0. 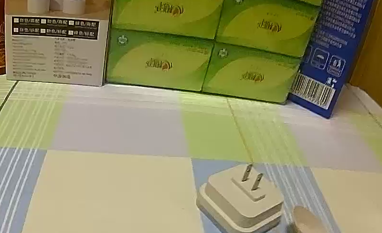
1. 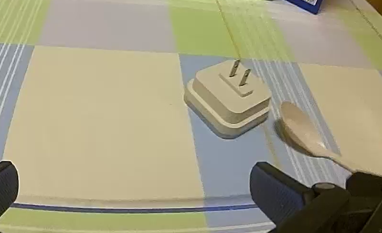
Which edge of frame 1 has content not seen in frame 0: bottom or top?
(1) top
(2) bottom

2

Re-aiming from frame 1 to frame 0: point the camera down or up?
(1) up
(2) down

1

